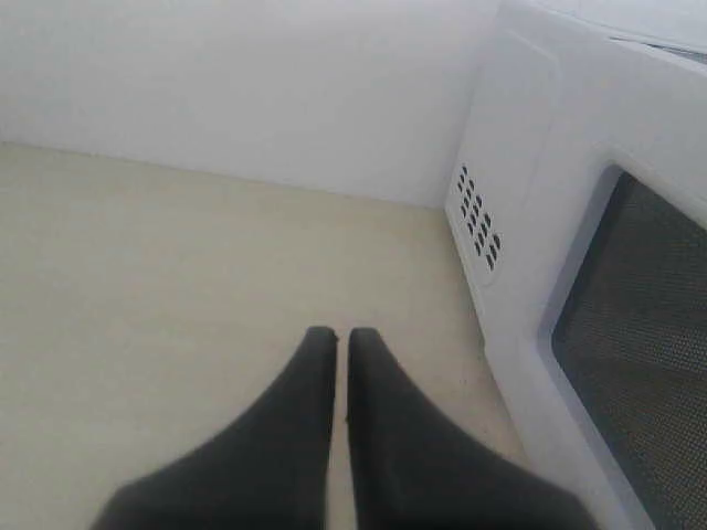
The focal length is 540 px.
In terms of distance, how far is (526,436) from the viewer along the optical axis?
365 mm

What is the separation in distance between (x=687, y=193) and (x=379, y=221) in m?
0.43

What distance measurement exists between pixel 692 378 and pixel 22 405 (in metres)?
0.37

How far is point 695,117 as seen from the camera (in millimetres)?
232

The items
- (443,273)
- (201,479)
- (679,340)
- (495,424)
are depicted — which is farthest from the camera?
(443,273)

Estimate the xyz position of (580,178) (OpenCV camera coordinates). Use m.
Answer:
(0.137, -0.037, 0.328)

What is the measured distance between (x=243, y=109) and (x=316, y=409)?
0.59 metres

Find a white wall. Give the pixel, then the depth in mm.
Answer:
[244, 77], 614 mm

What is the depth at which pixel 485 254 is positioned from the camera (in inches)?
18.84

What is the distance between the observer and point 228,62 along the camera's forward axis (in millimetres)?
606

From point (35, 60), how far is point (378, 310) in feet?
1.57

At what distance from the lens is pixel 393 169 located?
666 millimetres

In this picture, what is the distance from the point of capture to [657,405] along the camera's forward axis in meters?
0.26

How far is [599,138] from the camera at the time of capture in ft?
1.02

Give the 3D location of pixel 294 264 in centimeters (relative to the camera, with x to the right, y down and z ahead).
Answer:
(-5.6, 2.4, 53.3)

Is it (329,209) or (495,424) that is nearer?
(495,424)

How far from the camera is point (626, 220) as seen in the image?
11.52 inches

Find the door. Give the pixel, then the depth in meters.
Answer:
(630,320), 0.284 meters

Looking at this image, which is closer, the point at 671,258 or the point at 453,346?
the point at 671,258
